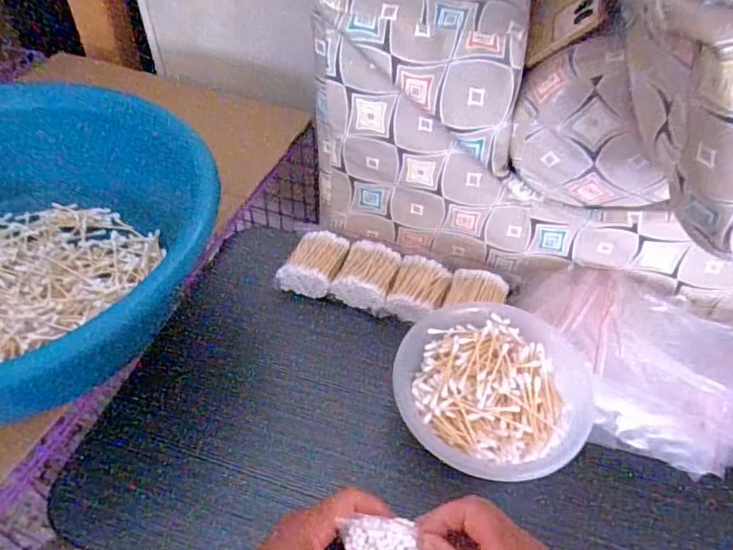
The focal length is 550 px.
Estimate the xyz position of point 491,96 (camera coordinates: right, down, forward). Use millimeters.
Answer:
(106, -151, 470)

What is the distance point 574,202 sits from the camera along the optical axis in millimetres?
544

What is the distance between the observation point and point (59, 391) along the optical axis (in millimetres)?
473

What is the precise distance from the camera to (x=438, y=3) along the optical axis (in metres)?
0.45

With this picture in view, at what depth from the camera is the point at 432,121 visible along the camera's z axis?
1.694 ft

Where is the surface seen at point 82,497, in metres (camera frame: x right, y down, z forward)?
(-0.243, 0.191, 0.476)

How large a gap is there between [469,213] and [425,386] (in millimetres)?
191

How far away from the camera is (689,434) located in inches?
19.57

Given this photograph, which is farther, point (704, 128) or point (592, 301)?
point (592, 301)

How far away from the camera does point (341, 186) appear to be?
601 mm

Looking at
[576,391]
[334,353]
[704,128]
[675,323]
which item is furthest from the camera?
[334,353]

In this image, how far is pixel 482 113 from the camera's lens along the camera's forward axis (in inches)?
18.85

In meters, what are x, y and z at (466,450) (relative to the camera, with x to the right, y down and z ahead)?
(0.082, 0.144, 0.457)

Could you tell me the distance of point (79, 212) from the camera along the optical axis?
2.121 ft

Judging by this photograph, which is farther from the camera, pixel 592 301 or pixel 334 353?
pixel 334 353

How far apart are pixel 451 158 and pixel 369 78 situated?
0.11 metres

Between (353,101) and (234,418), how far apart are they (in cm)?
33.5

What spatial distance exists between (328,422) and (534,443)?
0.22 meters

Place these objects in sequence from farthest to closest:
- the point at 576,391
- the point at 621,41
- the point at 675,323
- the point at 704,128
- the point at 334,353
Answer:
the point at 334,353
the point at 675,323
the point at 576,391
the point at 621,41
the point at 704,128

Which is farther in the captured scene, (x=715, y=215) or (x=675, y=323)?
(x=675, y=323)

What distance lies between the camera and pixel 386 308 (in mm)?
590

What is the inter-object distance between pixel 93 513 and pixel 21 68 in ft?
2.72

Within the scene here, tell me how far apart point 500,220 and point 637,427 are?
0.23 meters
